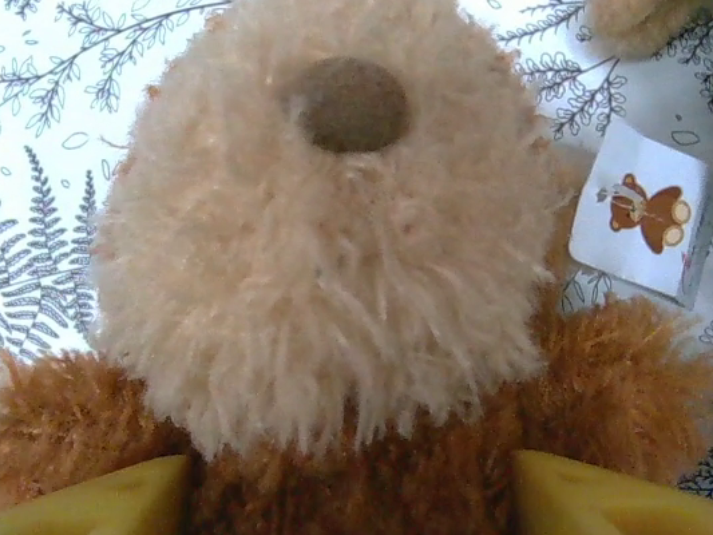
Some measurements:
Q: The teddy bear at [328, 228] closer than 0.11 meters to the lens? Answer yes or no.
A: Yes.
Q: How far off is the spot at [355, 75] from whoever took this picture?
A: Approximately 0.061 meters.
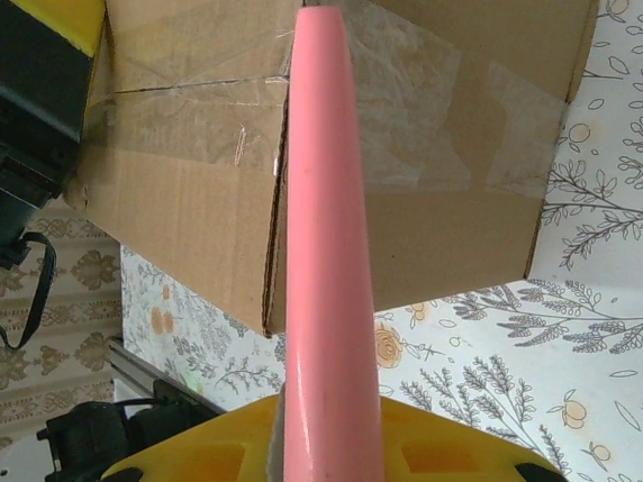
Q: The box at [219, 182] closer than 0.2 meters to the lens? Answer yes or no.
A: Yes.
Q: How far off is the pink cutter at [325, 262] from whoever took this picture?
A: Approximately 0.063 meters.
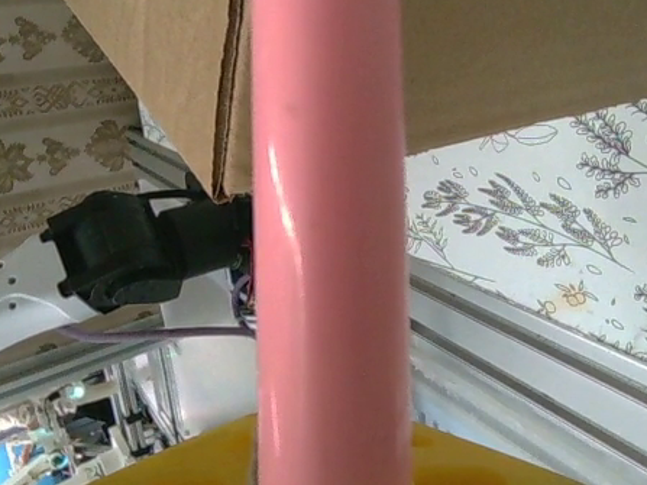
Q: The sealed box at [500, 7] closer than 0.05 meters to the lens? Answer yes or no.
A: No.
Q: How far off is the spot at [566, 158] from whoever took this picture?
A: Approximately 0.228 meters.
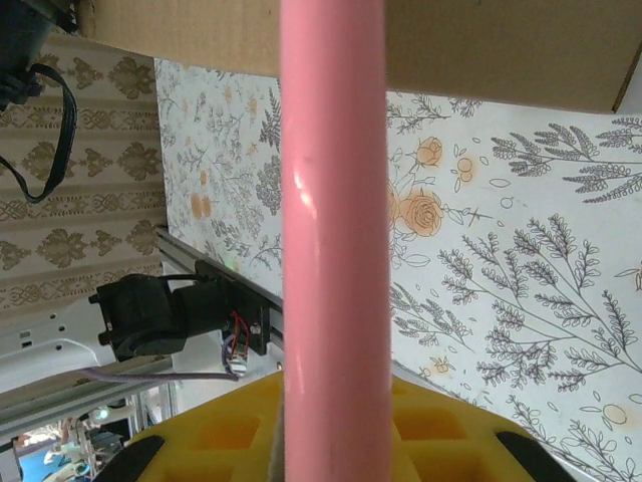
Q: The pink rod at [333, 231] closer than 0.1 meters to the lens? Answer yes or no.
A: Yes.
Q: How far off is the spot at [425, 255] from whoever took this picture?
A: Approximately 0.253 meters.
